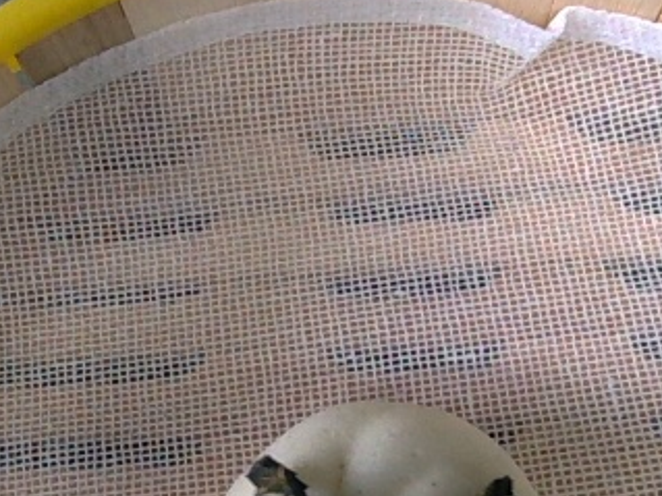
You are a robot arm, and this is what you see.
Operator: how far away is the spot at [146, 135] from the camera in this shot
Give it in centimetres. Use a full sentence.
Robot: The distance between the lens and the spot at [146, 135] is 14.7 cm.
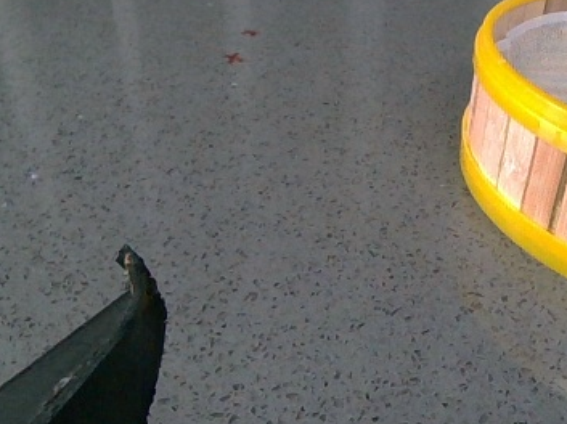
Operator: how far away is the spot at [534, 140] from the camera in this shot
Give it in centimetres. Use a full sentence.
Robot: The distance between the lens and the spot at [534, 140] is 23.3 cm.
